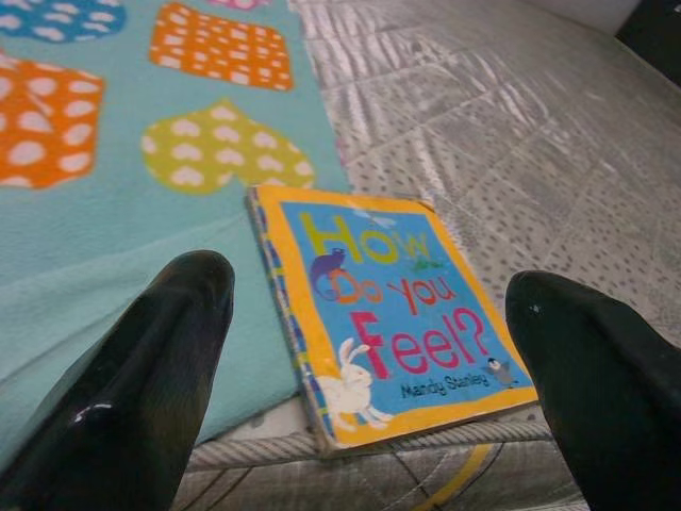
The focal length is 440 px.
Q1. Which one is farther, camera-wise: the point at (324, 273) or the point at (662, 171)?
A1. The point at (662, 171)

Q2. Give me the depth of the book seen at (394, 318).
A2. ~0.271 metres

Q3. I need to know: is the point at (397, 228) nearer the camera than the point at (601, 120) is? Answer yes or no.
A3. Yes

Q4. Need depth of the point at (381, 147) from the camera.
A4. ~0.430 metres

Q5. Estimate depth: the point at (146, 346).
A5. ~0.063 metres

